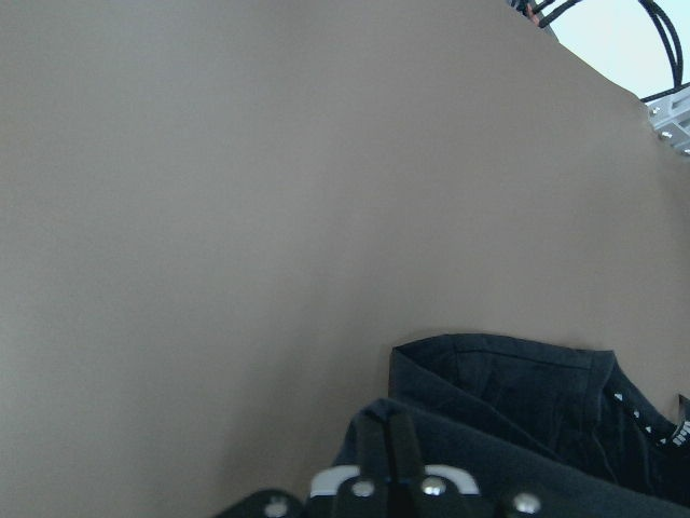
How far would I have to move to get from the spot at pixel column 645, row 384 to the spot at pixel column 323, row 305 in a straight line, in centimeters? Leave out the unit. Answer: 27.5
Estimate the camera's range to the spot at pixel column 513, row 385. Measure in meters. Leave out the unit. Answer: 0.336
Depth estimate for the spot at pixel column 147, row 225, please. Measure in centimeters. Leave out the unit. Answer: 26.0
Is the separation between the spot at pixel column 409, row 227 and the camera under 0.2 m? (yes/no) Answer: no
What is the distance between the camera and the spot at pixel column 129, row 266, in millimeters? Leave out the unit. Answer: 253
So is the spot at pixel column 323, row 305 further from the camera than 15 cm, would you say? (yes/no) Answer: yes
